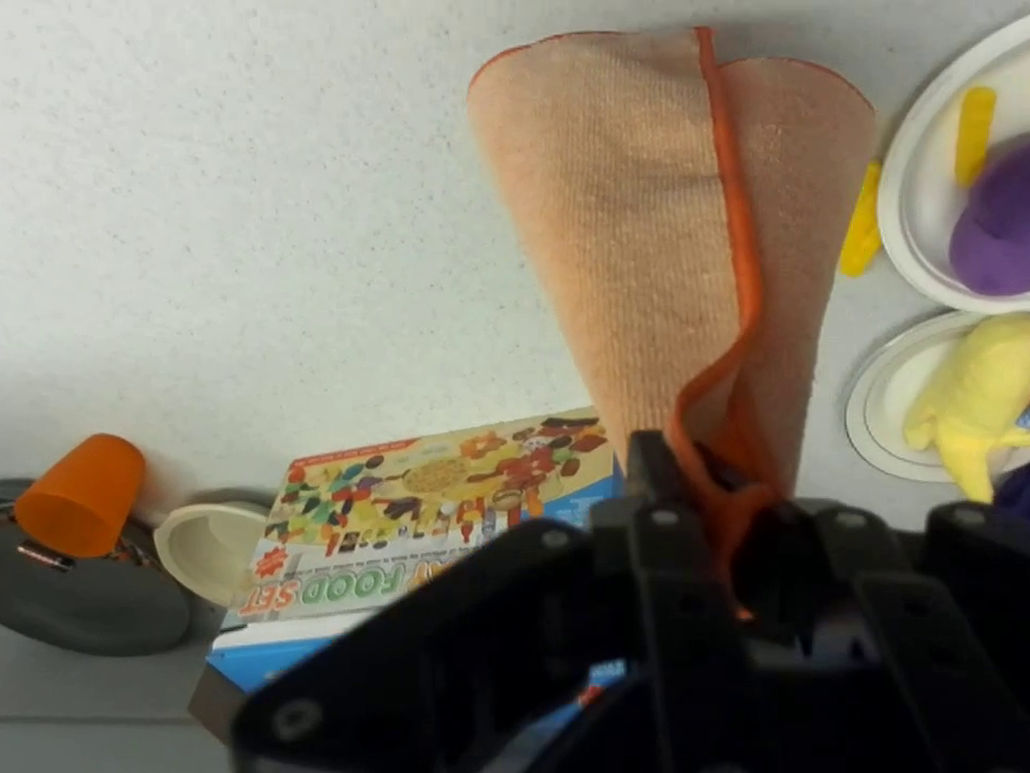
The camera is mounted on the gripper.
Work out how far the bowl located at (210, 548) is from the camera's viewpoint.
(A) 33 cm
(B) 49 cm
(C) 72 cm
C
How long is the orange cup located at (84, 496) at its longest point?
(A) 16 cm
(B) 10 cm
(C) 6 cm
B
